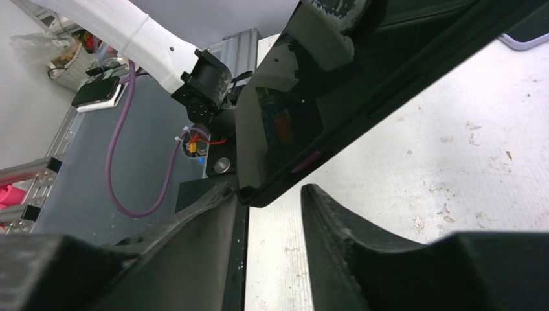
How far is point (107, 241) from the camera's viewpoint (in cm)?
50.0

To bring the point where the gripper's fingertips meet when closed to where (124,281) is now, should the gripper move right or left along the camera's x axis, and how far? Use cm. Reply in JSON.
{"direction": "left", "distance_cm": 2.0}

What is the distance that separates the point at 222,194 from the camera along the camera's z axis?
124 millimetres

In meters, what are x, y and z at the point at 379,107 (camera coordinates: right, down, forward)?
(0.031, -0.014, 0.080)

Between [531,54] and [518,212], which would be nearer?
[518,212]

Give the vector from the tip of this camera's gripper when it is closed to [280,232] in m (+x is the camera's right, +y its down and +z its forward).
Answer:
(0.014, 0.089, 0.243)

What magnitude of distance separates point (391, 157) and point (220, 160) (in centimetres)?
27.5

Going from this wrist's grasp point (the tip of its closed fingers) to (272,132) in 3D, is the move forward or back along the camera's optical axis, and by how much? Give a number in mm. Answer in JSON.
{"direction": "back", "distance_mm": 25}

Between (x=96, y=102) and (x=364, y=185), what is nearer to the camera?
(x=364, y=185)

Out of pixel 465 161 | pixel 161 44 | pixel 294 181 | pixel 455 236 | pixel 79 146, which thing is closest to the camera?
pixel 455 236

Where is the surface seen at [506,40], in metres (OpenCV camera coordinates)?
(0.346, -0.169, 0.410)

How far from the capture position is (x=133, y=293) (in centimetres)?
4.6

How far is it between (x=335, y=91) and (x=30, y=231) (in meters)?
0.77

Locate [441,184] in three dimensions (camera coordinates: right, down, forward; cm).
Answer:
(21.2, 3.7, 34.9)

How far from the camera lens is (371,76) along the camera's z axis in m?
0.08

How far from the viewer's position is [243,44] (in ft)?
2.15

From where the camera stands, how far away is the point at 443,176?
353mm

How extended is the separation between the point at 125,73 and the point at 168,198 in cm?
48.6

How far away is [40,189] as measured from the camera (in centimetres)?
66.5

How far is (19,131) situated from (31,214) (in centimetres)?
201.9

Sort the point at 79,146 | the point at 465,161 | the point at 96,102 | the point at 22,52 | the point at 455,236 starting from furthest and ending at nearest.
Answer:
the point at 22,52 → the point at 96,102 → the point at 79,146 → the point at 465,161 → the point at 455,236

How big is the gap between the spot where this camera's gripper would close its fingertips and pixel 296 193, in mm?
271

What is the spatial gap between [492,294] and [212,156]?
1.615 feet

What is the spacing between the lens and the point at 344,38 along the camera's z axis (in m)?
0.09

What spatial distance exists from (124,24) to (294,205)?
0.33 m

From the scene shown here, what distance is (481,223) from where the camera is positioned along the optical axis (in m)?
0.31

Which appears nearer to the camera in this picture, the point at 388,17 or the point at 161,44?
the point at 388,17
